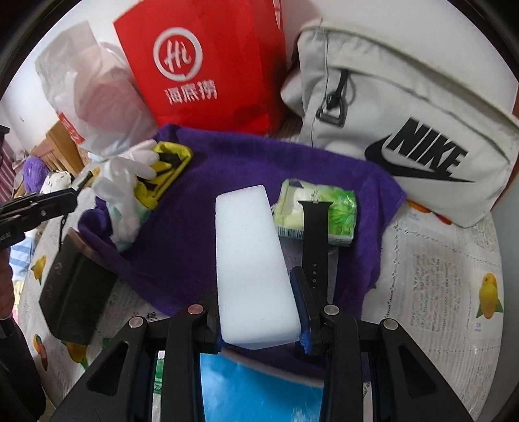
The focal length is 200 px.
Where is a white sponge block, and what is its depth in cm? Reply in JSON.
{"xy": [256, 304], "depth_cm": 7.3}
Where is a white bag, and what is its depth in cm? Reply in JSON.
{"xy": [375, 101], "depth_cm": 14.6}
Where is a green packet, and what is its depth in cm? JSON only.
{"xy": [287, 211], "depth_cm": 17.5}
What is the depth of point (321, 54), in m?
0.152
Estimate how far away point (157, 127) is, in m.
0.334
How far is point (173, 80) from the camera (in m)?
0.215
